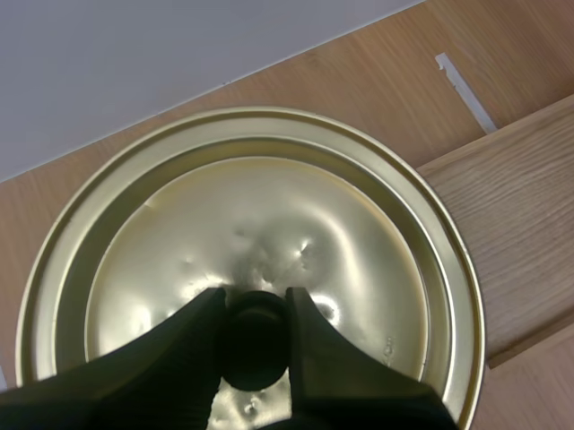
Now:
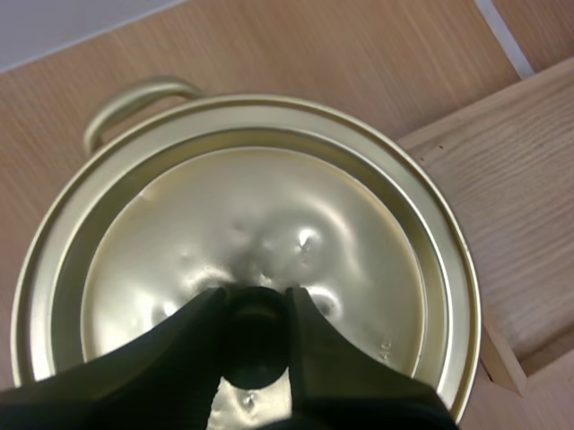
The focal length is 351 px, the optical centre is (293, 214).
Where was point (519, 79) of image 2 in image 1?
[485, 134]
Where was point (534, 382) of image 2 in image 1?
[496, 374]
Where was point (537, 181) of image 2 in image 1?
[500, 214]
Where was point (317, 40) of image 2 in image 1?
[325, 110]
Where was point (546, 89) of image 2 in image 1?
[505, 142]
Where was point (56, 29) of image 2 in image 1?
[139, 109]
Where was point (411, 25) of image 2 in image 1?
[397, 96]
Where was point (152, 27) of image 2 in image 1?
[204, 105]
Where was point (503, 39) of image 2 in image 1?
[471, 104]
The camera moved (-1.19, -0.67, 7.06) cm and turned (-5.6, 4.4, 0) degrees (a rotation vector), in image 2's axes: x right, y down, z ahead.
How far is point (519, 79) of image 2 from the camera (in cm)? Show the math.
Same point in image 1: (485, 134)
Lens distortion: small
Without the rotation = (485, 134) rotated by (5.6, -4.4, 0) degrees = (456, 101)
Parallax in x = 456 − 519 = -63 px
Pixels from centre = 456 − 293 = 163 px
Depth = (focal length × move right − pixels from centre × move ahead) / parallax = (351 × (-1.19) − 163 × 7.06) / (-63) = (-417.69 − 1150.78) / (-63) = -1568.47 / (-63) = 24.9 cm
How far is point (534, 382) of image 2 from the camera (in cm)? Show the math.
Same point in image 1: (496, 374)
Lens distortion: small
Without the rotation = (496, 374) rotated by (5.6, -4.4, 0) degrees = (455, 329)
Parallax in x = 455 − 534 = -79 px
Pixels from centre = 455 − 293 = 162 px
Depth = (focal length × move right − pixels from centre × move ahead) / parallax = (351 × (-1.19) − 162 × 7.06) / (-79) = (-417.69 − 1143.72) / (-79) = -1561.41 / (-79) = 19.8 cm
